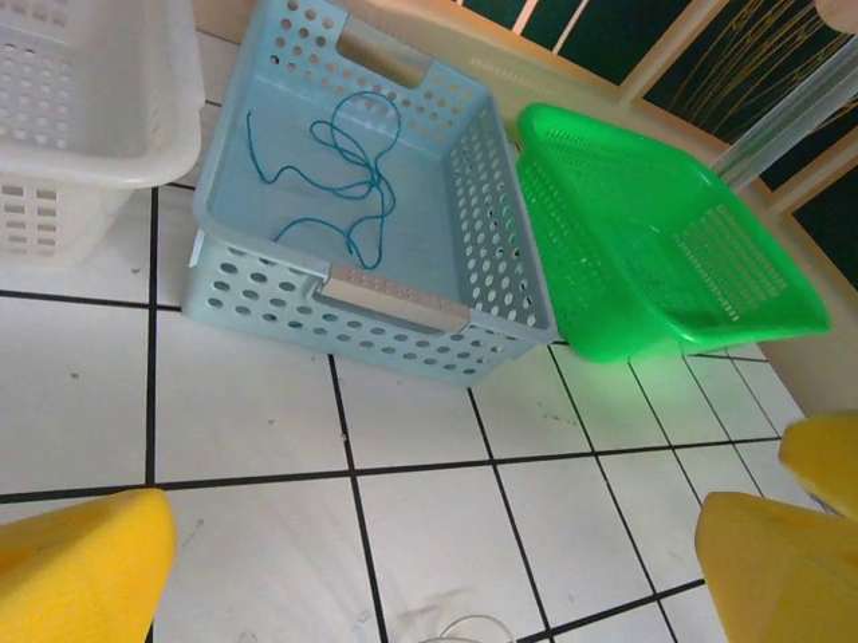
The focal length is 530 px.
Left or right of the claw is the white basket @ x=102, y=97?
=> left
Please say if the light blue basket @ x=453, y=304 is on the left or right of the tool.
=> right
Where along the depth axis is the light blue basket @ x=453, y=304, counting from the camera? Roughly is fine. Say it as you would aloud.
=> twenty-eight centimetres
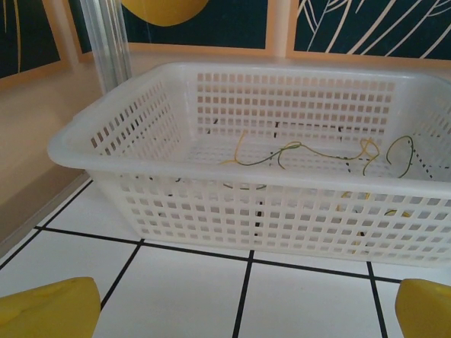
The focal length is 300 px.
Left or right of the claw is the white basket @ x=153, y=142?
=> left
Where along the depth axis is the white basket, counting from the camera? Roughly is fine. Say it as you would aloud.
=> thirty-three centimetres
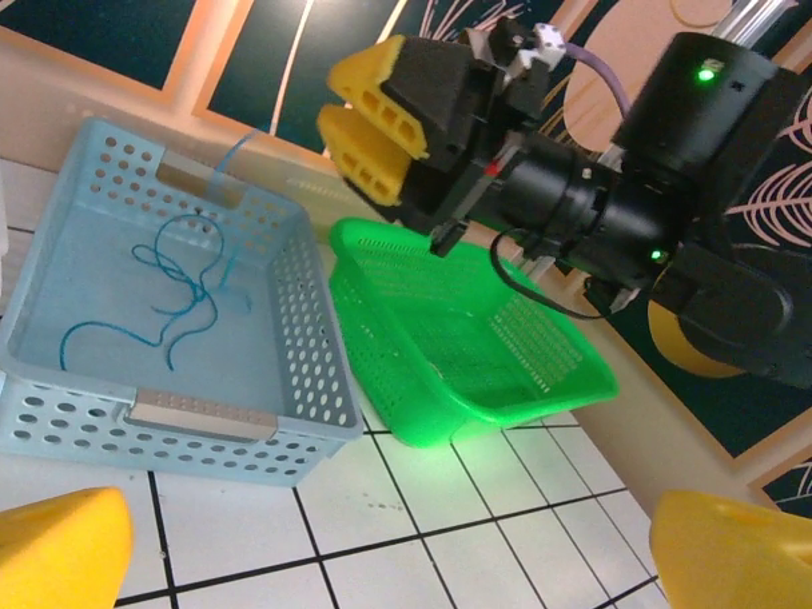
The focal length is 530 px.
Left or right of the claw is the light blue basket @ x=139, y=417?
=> left
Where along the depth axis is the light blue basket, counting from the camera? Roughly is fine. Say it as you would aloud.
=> twenty-seven centimetres
